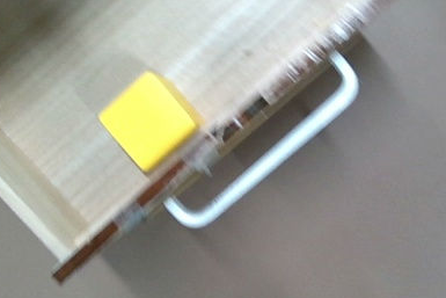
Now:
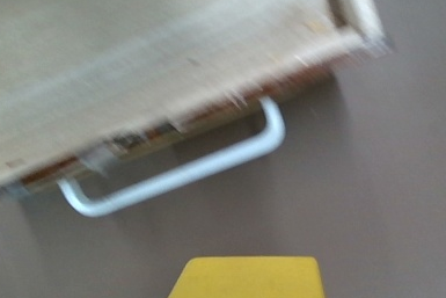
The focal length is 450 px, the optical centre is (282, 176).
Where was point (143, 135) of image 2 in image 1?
[236, 121]
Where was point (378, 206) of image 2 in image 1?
out of view
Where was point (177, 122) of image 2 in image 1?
[267, 94]
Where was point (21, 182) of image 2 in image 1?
[138, 203]
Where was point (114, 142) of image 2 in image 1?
[213, 135]
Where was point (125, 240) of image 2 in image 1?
[220, 262]
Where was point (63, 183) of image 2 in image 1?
[167, 201]
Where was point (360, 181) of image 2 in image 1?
[424, 126]
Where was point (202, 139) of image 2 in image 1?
[261, 140]
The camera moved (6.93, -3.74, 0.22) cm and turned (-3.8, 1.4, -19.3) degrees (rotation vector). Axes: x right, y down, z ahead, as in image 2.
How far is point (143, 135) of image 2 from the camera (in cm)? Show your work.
Same point in image 1: (236, 121)
Lens distortion: small
With the camera's turn undone = (236, 121) rotated by (3.8, -1.4, 19.3) degrees = (251, 77)
Shift in x = 251 − 143 = 108 px
Pixels from centre = 251 − 282 = -31 px
Depth = (focal length × move right − pixels from centre × move ahead) / shift = (450 × 6.93 − (-31) × 0.22) / 108 = (3118.5 − (-6.82)) / 108 = 3125.32 / 108 = 28.9 cm
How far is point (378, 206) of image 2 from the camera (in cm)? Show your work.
Same point in image 1: out of view, so can't triangulate
Depth ≈ 46.3 cm
